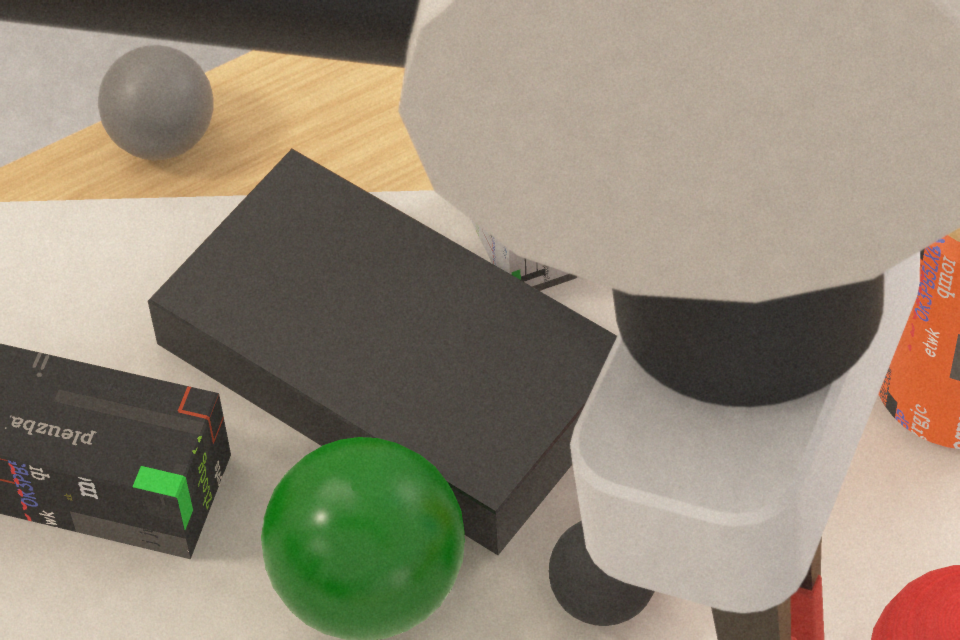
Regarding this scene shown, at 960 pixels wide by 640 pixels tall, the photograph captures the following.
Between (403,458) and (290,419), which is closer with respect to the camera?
(403,458)

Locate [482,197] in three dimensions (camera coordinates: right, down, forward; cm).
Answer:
(0.0, -2.2, 50.5)

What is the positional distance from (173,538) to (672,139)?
492mm

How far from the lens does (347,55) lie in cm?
50.3

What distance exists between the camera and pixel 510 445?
3.097 feet

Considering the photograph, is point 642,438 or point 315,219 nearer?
point 642,438

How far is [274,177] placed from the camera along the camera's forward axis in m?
1.010

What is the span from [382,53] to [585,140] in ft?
0.136

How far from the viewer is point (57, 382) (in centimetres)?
94.8

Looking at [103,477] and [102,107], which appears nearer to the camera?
[103,477]

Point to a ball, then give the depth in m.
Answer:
(155, 102), 1.022 m

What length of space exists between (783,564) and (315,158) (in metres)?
0.490

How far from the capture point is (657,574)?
0.604 meters

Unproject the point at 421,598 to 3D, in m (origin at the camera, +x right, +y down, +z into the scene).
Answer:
(-0.019, 0.089, 0.900)

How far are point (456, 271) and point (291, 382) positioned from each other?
0.072 metres

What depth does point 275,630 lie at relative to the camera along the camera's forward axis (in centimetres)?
94.0

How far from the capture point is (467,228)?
40.59 inches

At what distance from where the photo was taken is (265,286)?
0.983m
